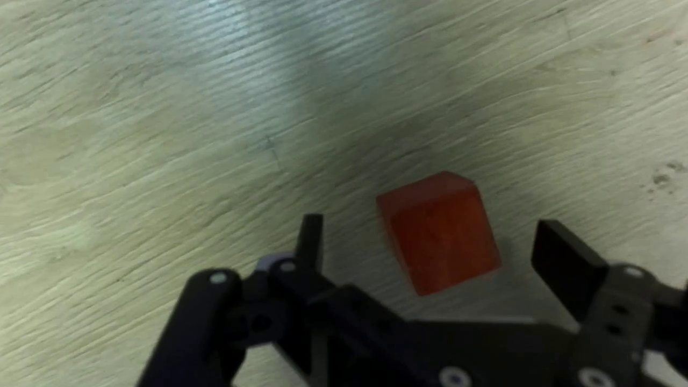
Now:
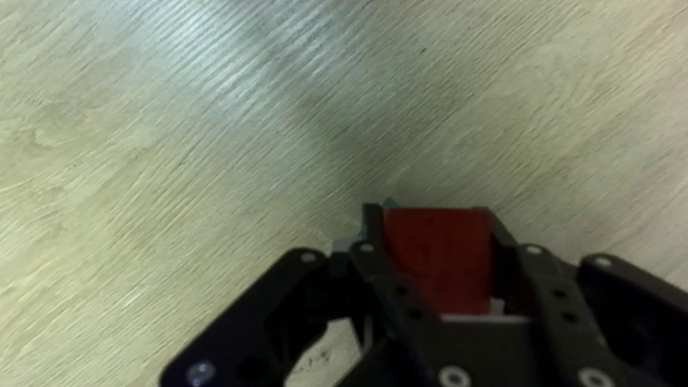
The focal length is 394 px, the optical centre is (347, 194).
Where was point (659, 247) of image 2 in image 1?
out of view
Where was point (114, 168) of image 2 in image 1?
[33, 262]
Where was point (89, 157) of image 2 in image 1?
[3, 240]
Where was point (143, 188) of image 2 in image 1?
[65, 295]
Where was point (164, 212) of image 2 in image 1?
[85, 330]
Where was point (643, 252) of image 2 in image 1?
out of view
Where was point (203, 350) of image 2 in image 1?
on the gripper
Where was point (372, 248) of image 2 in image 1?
on the gripper
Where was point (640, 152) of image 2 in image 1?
out of view
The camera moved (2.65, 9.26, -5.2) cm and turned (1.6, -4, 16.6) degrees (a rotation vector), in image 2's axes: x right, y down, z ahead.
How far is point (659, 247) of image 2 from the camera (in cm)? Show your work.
In image 1: out of view, so can't triangulate
Estimated depth ≈ 27.1 cm
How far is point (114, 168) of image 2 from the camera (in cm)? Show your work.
In image 1: (33, 262)
Lens distortion: small
With the camera's turn undone = (33, 262) rotated by (-1.6, 4, -16.6) degrees = (105, 349)
Parallax in y = 349 - 168 = 181 px
Pixels from centre = 349 - 194 = 155 px
Depth = (focal length * move down - pixels from centre * move ahead) / parallax = (394 * 9.26 - 155 * (-5.2)) / 181 = (3648.44 - (-806)) / 181 = 4454.44 / 181 = 24.6 cm
